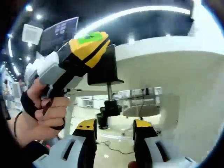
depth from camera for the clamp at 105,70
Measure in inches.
3.9
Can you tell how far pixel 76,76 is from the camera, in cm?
10.0
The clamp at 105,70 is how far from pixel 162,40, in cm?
8.9
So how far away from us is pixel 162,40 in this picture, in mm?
71
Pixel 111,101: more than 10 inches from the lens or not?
No.
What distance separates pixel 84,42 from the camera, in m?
0.069
